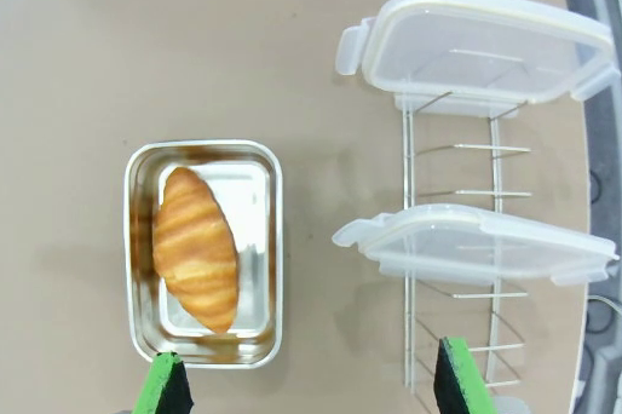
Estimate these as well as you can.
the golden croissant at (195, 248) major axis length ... 5.1 in
